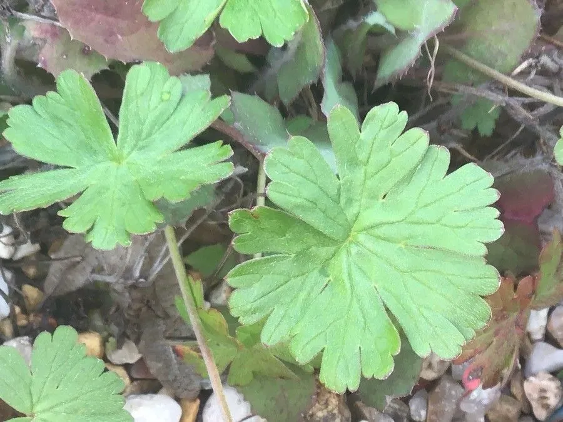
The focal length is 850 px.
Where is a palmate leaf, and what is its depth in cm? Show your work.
Location: (367, 248)
Edge pixels: (244, 323), (480, 168)
Size in pixels = sqrt((480 - 244)**2 + (323 - 168)**2) = 282 px
Real size ~ 4.6 cm
Depth = focal length * real size / size in pixels = 850 * 4.6 / 282 = 13.9 cm
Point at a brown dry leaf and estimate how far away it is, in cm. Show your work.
Location: (499, 332)
Edge pixels: (471, 388), (525, 277)
Size in pixels = sqrt((525 - 471)**2 + (388 - 277)**2) = 123 px
Real size ~ 2.3 cm
Depth = focal length * real size / size in pixels = 850 * 2.3 / 123 = 15.9 cm
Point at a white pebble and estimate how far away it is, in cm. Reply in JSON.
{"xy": [124, 354], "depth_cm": 17.0}
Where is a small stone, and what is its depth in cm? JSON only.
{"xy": [480, 401], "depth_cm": 16.6}
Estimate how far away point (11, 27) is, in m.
0.15
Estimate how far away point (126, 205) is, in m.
0.14
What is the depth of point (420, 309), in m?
0.14
